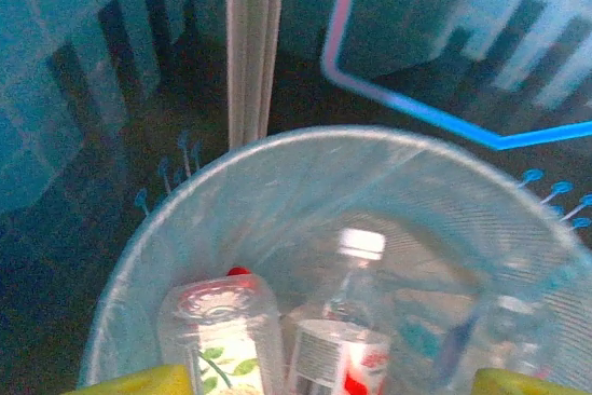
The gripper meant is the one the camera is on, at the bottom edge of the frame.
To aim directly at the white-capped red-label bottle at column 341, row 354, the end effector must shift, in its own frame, down.
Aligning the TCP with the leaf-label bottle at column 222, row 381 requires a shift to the left.
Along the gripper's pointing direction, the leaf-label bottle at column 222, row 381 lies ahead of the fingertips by 0.071 meters.
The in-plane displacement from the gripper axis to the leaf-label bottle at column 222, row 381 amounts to 0.049 meters to the left and 0.073 meters down.
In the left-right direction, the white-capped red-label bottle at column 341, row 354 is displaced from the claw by 0.007 meters to the right.
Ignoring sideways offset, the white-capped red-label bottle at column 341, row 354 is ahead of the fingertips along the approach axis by 0.135 meters.
